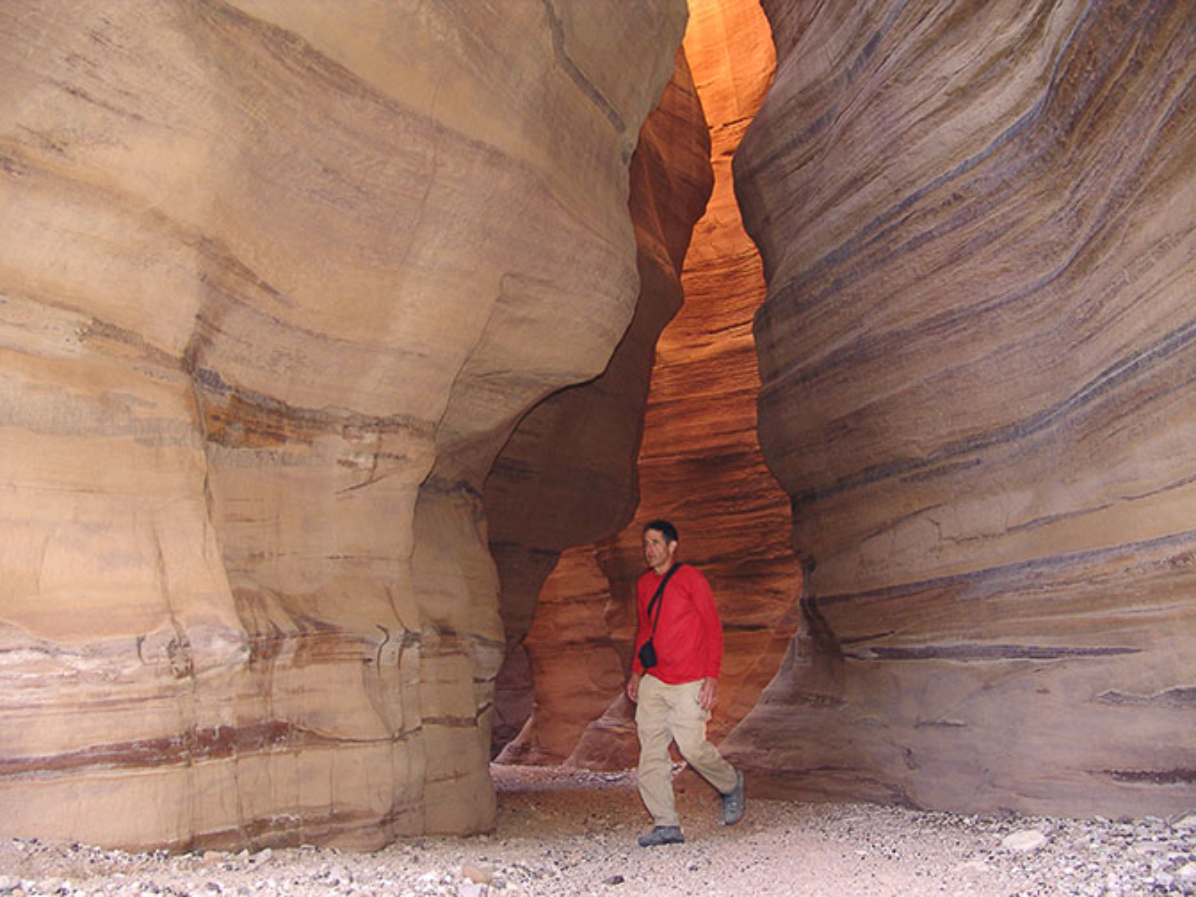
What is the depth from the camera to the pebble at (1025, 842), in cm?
370.5
